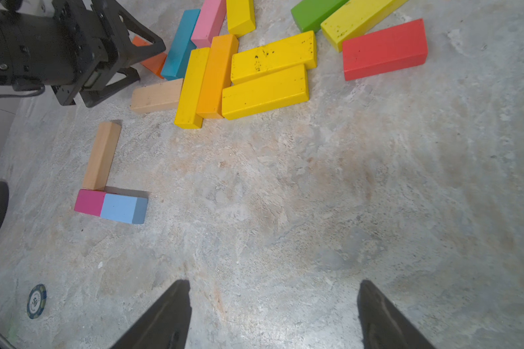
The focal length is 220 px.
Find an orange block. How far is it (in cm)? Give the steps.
Position in the image: (224, 48)
Edges: (209, 118), (226, 34)
Span in pixels = √((226 − 209)² + (118 − 34)²) = 86 px
True span ≈ 9.4 cm
Depth = focal length × true span ÷ span in pixels = 220 × 9.4 ÷ 86 = 24.0 cm
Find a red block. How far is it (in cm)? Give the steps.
Position in the image: (390, 49)
Edges: (379, 30), (389, 71)
Span in pixels = √((389 − 379)² + (71 − 30)²) = 42 px
True span ≈ 3.3 cm
Depth = focal length × true span ÷ span in pixels = 220 × 3.3 ÷ 42 = 17.3 cm
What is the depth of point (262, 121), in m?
0.229
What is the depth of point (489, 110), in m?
0.156
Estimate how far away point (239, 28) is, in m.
0.258
